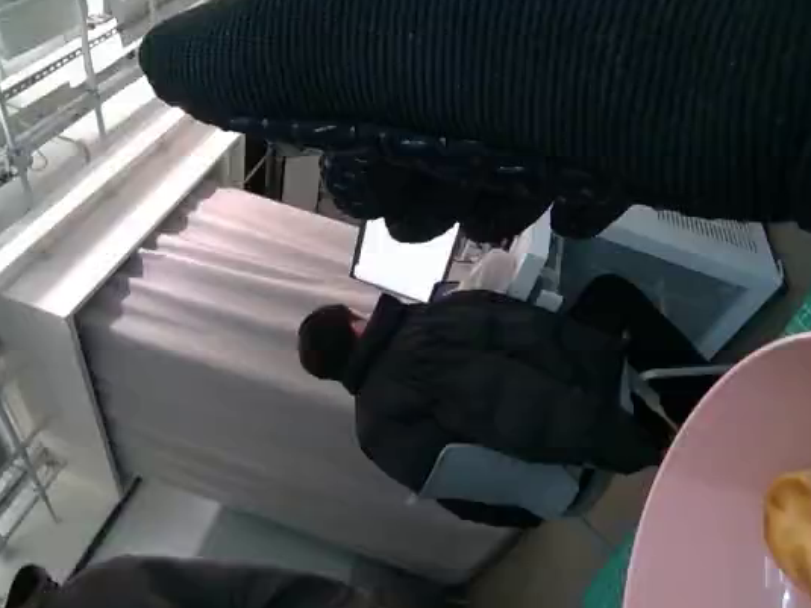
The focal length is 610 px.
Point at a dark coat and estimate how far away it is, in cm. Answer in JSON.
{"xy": [484, 369], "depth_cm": 121.5}
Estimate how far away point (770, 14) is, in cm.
6.0
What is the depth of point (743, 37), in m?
0.06
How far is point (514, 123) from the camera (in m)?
0.07
